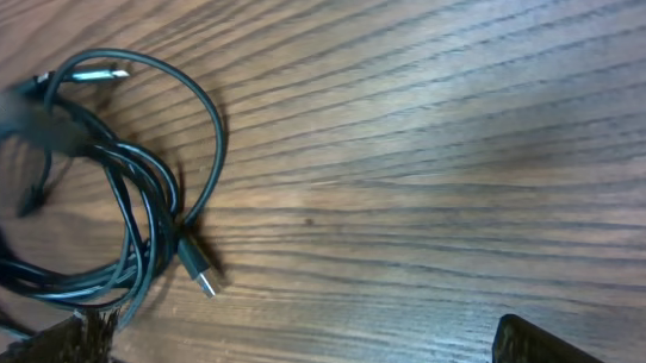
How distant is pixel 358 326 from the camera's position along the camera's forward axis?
0.588 ft

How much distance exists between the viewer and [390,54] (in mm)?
157

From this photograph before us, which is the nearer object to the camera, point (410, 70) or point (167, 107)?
point (410, 70)

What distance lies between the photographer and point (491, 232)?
0.15 m

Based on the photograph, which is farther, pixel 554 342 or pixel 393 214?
pixel 393 214

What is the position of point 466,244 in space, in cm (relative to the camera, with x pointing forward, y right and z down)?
(15.7, 5.8, 2.5)

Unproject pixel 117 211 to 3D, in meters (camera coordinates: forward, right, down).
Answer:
(0.227, -0.124, 0.018)

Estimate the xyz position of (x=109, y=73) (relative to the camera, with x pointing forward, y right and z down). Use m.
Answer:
(0.209, -0.118, -0.060)

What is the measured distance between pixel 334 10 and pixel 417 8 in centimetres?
3.4

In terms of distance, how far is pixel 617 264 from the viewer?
13.9 cm

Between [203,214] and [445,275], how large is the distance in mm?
124

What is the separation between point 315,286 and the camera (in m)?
0.18

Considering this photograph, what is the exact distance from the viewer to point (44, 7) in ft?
0.74

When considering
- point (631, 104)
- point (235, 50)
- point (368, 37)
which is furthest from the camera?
point (235, 50)

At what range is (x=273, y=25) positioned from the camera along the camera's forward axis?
0.570ft

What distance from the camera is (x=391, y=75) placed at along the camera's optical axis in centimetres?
15.8

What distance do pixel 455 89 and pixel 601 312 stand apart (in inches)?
3.84

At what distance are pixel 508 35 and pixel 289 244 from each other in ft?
0.41

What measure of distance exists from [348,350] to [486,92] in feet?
0.42

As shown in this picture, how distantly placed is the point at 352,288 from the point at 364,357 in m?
0.03

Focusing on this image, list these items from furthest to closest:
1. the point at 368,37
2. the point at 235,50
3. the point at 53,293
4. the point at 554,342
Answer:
the point at 53,293 → the point at 235,50 → the point at 368,37 → the point at 554,342

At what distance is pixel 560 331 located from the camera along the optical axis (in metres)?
0.15

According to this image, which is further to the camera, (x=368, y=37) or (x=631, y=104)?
(x=368, y=37)
